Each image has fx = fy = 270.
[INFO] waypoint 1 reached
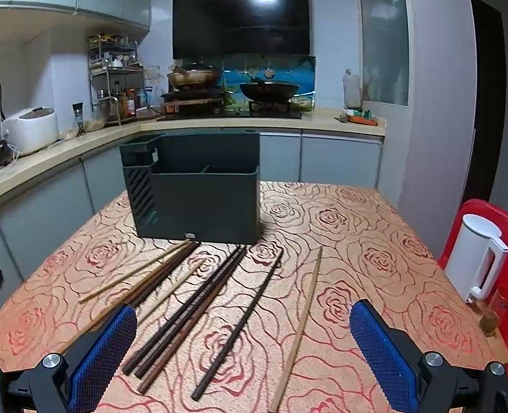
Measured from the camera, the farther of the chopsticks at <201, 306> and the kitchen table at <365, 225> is the kitchen table.
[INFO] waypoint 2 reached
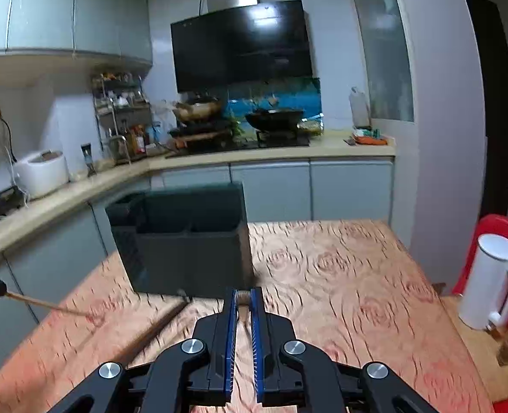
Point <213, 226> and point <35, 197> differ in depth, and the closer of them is point <213, 226>.
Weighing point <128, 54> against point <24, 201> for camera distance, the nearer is point <24, 201>.
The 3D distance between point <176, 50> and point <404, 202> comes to 62.0 in.
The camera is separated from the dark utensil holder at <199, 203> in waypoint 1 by 15.1 in.
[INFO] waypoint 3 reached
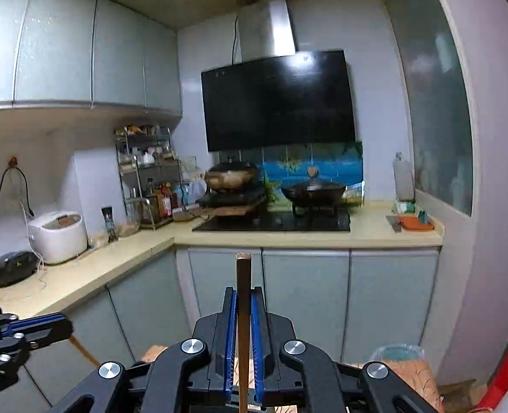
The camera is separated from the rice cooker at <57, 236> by 34.9 in.
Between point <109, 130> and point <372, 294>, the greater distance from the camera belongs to point <109, 130>.
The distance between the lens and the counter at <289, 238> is 41.6 in.
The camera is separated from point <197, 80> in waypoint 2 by 59.9 in.
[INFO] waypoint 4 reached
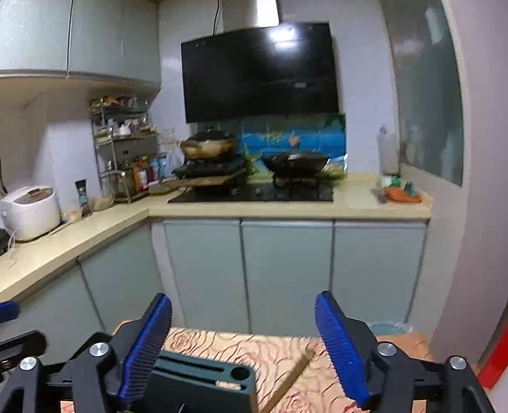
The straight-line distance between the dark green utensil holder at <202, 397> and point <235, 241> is 34.7 in.
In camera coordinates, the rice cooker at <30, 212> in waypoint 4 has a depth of 30.7 in.
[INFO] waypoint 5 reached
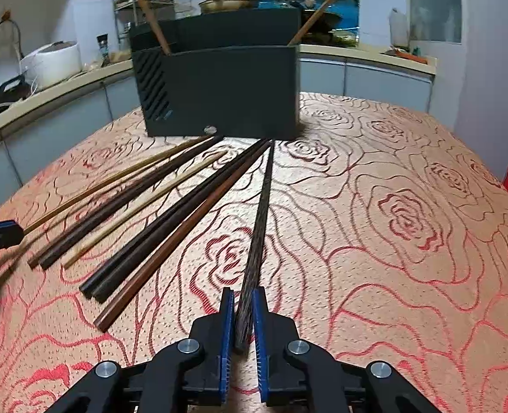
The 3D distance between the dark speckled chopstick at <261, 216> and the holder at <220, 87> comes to 7.1 in.
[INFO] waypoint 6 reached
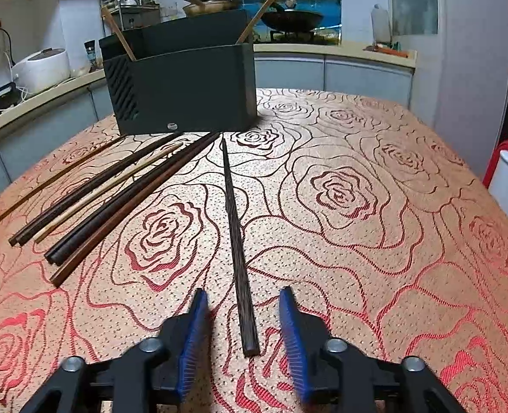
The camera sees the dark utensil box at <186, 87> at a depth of 12.1 in.
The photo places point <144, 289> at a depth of 5.3 in.
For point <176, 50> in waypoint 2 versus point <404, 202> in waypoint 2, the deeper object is point <176, 50> in waypoint 2.
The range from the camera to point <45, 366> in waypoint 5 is 3.6 in.
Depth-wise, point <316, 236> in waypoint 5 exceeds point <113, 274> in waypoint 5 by 1.2 in.
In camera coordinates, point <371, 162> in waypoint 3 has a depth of 55.1 in.
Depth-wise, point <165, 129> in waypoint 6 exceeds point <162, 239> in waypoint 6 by 7.1 in.
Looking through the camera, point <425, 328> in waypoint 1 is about 9.3 in away.
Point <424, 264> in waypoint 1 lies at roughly 13.7 in from the camera.
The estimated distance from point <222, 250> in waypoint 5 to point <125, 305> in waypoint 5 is 2.8 in.
